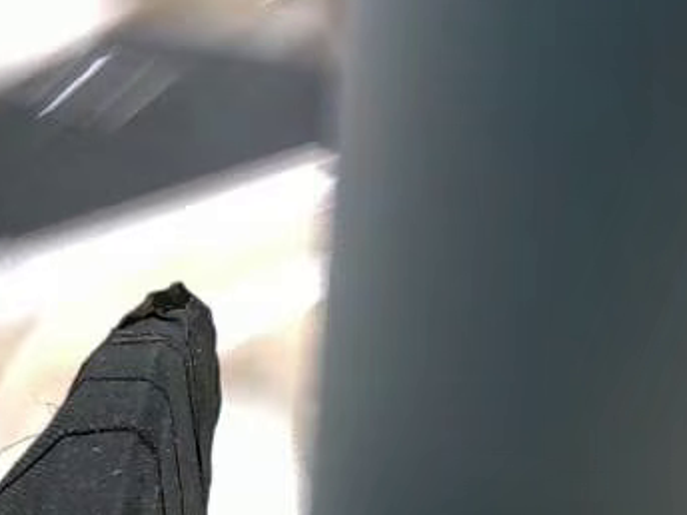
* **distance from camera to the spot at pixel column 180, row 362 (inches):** 3
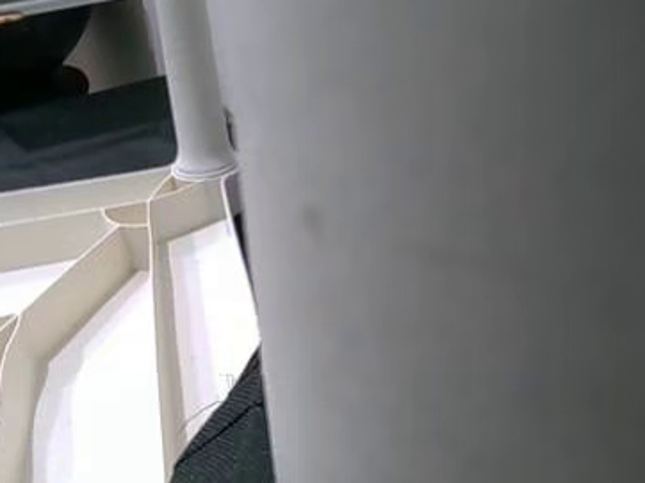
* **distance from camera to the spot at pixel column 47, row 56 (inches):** 32
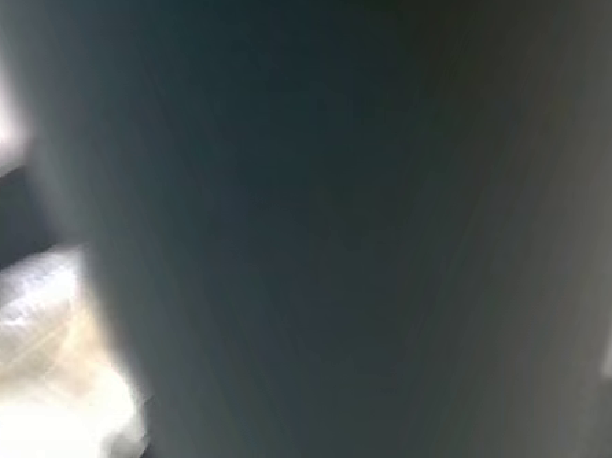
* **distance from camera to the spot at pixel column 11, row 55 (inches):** 2
